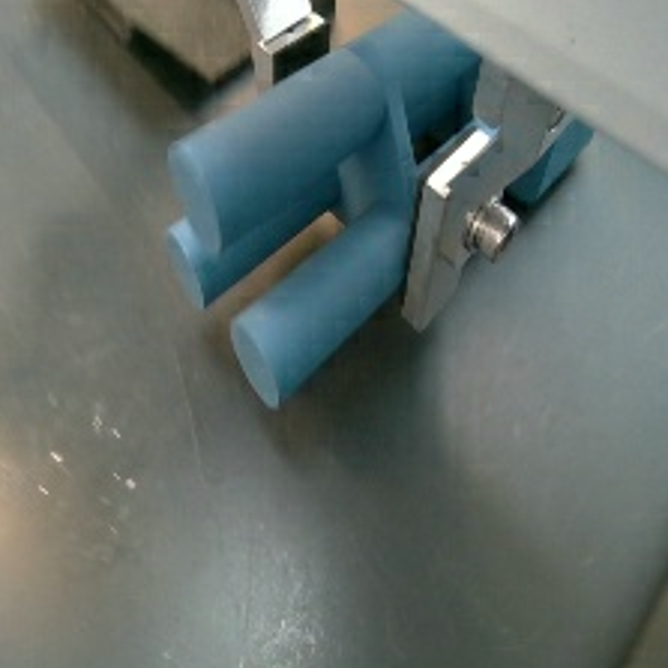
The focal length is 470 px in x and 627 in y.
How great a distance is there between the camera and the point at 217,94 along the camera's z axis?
0.675 feet

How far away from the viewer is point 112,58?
0.219 meters

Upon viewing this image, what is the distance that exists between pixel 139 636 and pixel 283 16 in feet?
0.416

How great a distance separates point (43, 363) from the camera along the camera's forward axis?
5.85 inches

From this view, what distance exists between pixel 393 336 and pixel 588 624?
0.254ft

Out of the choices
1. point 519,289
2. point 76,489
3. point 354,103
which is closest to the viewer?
point 354,103

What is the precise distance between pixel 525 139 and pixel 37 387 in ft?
0.484

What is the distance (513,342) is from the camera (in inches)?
5.96

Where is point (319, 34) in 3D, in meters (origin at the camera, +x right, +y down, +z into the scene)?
(-0.004, -0.064, 0.132)

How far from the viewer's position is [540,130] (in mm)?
92

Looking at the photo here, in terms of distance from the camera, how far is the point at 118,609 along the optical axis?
11.8 centimetres

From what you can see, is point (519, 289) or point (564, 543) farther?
point (519, 289)

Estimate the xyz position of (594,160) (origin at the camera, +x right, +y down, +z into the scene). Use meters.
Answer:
(0.104, -0.052, 0.187)

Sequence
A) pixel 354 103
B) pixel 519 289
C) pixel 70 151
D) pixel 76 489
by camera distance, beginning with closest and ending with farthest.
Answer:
pixel 354 103
pixel 76 489
pixel 519 289
pixel 70 151

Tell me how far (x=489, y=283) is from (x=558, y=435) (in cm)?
4.4

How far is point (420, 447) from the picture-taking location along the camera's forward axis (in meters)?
0.137

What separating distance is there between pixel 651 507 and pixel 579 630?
3.5cm

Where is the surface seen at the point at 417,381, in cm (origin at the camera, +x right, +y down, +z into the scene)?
(2.6, 1.1, 14.6)

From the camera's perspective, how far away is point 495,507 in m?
0.129

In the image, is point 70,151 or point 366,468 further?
point 70,151

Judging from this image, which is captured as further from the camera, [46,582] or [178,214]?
[178,214]

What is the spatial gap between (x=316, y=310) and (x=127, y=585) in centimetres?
7.4

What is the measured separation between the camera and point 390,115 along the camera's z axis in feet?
0.367
